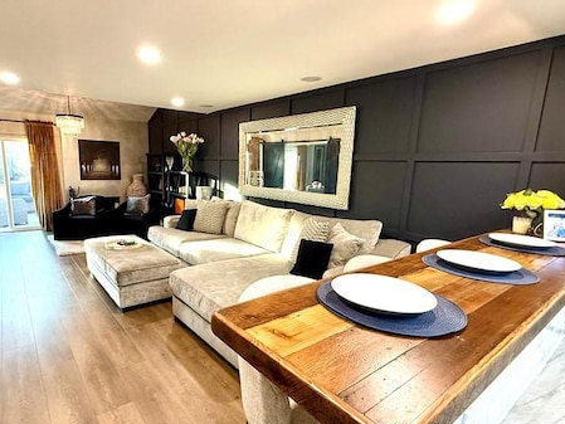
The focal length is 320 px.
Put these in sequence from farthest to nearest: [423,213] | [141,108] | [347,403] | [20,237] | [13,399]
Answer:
1. [141,108]
2. [20,237]
3. [423,213]
4. [13,399]
5. [347,403]

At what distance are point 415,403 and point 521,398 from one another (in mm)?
837

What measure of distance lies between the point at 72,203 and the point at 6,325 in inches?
144

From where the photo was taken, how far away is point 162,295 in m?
3.08

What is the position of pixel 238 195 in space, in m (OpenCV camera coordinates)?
(-0.70, -0.23, 4.81)

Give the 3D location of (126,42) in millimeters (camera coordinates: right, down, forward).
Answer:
(-1087, -1164, 2161)

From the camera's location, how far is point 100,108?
19.3 ft

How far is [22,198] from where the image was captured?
5865 millimetres

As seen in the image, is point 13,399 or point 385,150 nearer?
point 13,399

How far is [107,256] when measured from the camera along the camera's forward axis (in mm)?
3055

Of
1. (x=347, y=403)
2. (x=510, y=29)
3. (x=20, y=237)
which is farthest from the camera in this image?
(x=20, y=237)

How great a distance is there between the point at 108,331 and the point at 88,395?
0.77 m

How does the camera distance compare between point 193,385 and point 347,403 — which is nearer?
point 347,403

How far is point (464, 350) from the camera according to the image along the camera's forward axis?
63cm

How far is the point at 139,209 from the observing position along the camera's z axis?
585 centimetres

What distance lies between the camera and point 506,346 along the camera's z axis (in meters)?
0.65

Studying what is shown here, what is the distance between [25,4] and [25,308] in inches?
101

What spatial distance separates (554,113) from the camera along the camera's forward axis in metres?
2.32

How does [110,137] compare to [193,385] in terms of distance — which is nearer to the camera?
[193,385]

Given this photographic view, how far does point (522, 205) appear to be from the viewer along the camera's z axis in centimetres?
192

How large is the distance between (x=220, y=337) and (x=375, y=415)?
340 mm

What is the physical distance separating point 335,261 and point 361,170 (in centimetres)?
106

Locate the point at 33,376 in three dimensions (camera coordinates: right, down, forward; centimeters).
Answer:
(-165, 109, 187)
